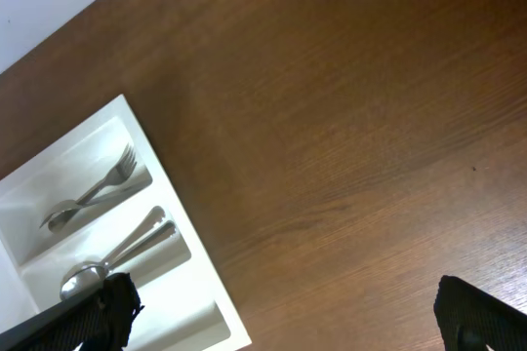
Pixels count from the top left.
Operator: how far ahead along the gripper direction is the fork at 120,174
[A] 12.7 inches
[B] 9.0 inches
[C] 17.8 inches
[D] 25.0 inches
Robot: A
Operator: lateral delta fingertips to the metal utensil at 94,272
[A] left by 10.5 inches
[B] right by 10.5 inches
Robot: A
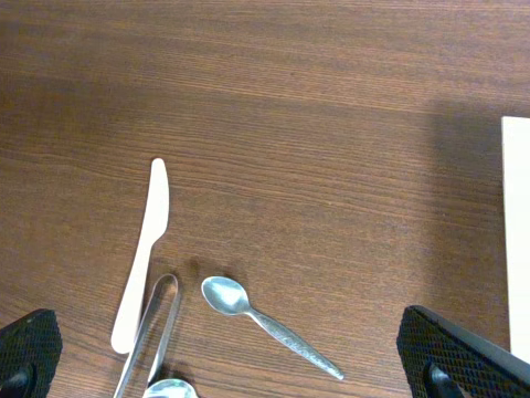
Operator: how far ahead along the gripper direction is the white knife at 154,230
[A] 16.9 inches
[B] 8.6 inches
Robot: B
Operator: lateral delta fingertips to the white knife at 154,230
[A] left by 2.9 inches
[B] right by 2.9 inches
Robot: A
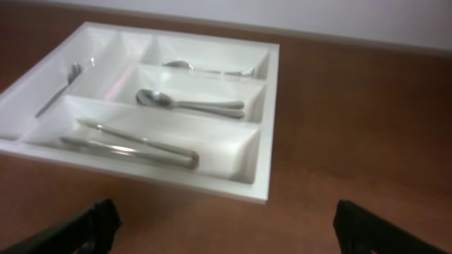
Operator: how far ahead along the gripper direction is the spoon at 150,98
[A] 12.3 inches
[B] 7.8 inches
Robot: A
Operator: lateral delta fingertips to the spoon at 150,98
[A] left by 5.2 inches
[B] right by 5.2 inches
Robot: A
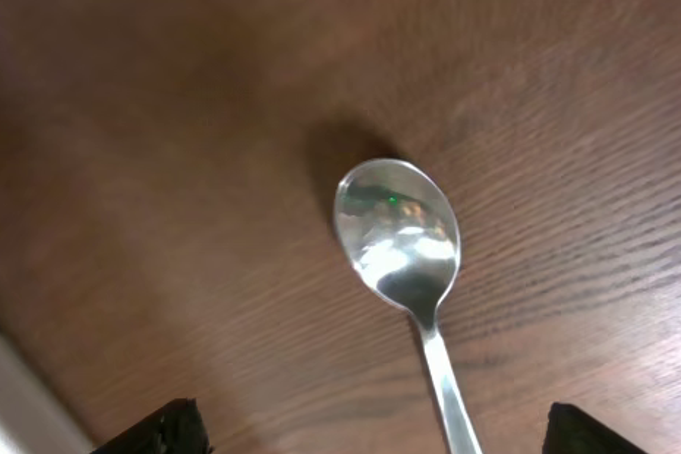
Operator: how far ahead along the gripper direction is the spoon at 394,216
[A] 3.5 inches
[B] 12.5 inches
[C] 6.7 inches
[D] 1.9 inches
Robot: A
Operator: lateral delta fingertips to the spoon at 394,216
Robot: right by 0.3 inches
